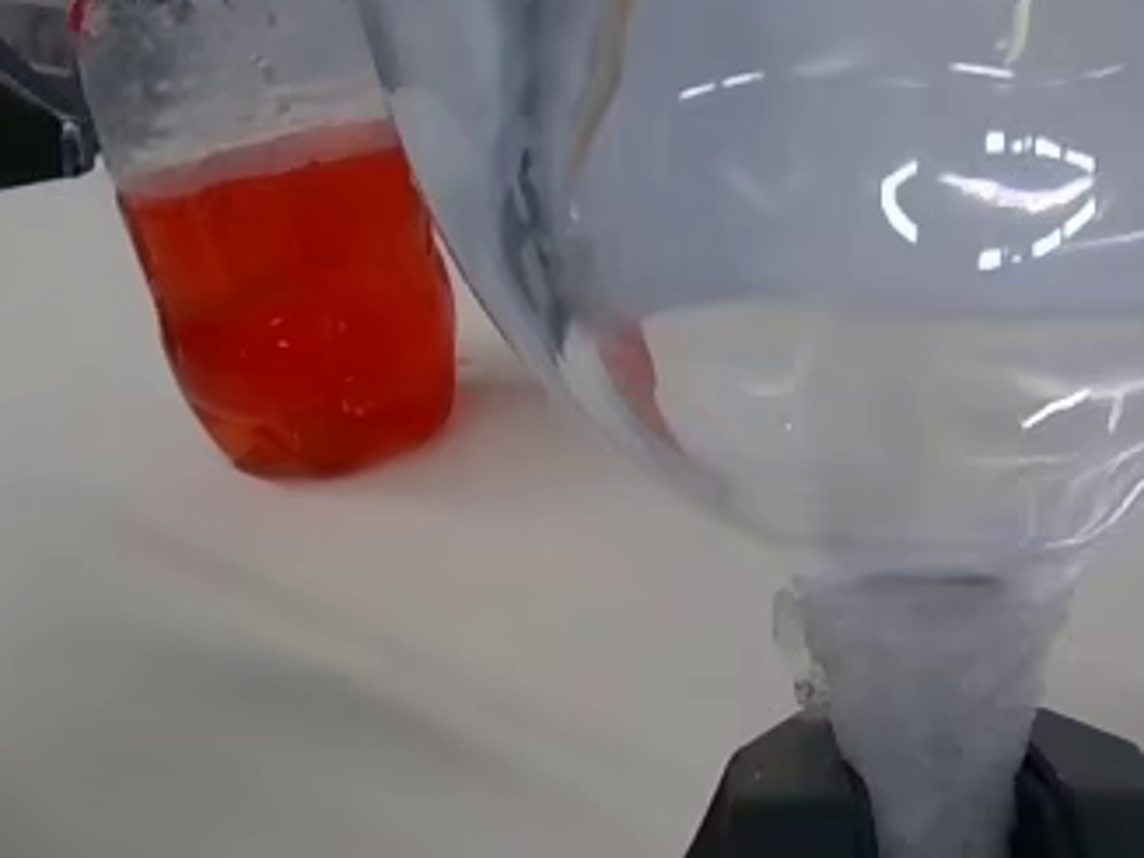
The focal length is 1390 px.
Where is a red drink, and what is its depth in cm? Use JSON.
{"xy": [292, 267], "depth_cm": 28.7}
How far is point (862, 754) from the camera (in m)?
0.083
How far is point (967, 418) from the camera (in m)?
0.093
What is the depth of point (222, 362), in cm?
29.1
